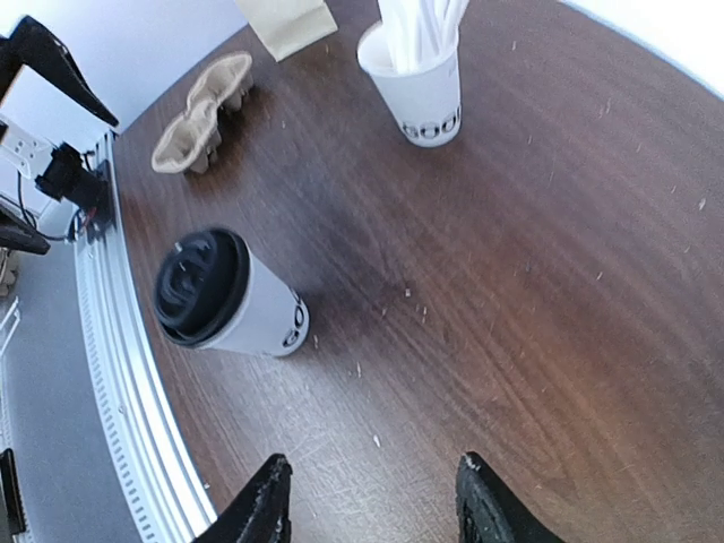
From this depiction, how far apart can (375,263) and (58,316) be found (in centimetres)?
55.5

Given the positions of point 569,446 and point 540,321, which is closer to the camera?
point 569,446

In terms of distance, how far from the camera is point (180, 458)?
13.09 inches

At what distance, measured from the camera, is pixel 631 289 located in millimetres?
261

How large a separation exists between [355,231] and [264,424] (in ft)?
0.654

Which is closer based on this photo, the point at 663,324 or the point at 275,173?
the point at 663,324

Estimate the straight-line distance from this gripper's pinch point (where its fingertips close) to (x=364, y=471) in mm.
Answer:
215

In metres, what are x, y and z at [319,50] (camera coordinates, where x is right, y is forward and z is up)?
(-0.071, 0.503, 0.323)

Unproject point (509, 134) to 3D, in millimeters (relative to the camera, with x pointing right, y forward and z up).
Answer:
(141, 349, 134)

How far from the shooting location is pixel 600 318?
0.263 meters

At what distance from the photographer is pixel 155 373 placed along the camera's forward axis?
38.2 cm

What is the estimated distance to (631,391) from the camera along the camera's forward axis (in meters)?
0.234

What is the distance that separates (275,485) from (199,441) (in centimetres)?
32.0

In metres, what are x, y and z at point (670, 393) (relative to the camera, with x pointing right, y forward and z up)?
(0.233, 0.221, -0.096)

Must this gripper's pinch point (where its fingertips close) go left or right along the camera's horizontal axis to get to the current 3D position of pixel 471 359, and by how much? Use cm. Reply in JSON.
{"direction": "right", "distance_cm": 7.9}

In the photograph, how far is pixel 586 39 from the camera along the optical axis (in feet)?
1.196

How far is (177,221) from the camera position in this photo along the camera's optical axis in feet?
1.508

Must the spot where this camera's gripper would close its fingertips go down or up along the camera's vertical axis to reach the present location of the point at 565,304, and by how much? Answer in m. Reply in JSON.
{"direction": "up", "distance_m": 0.026}

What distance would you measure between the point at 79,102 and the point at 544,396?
1.183 ft

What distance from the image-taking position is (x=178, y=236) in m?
0.448

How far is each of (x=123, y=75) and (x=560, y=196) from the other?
2.597ft

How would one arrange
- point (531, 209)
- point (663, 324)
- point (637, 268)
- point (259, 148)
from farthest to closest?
point (259, 148) > point (531, 209) > point (637, 268) > point (663, 324)

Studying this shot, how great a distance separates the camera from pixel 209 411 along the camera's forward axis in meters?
0.342

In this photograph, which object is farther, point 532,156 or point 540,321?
point 532,156

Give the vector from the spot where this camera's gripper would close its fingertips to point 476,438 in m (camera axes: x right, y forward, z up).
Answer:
(0.081, 0.170, -0.073)

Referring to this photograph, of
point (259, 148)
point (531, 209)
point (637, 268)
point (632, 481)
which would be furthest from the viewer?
point (259, 148)

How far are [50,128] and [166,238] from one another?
1.608 ft
